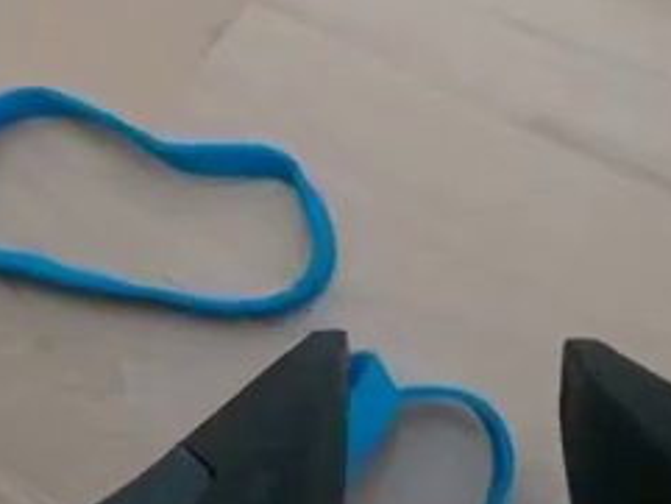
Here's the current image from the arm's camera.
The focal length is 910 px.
**Taking depth into account, what's the distance between the spot at pixel [54, 9] and the spot at pixel [277, 176]?**
5.9 centimetres.

**I'd like the distance from the camera to the spot at pixel [54, 9].**
17.7 centimetres.

**Now find how far the spot at pixel [238, 471] is from the spot at pixel [419, 79].**
11.1 centimetres.

**Judging from the image, how far is the spot at pixel [602, 129] from the spot at pixel [96, 327]?**
9.4 centimetres.

